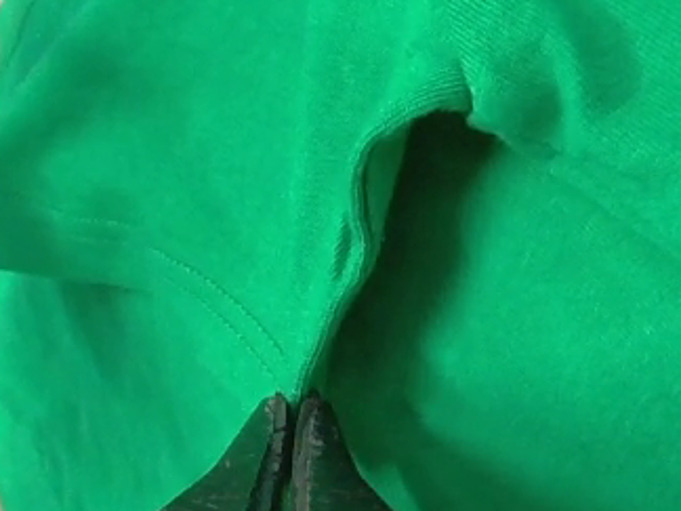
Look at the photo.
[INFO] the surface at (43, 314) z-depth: 28.7cm
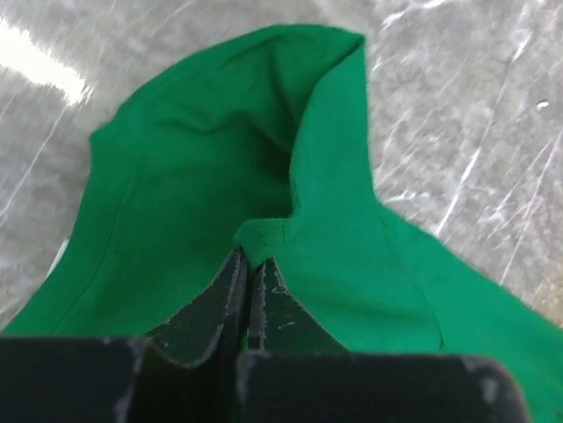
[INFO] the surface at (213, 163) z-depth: 27.0cm
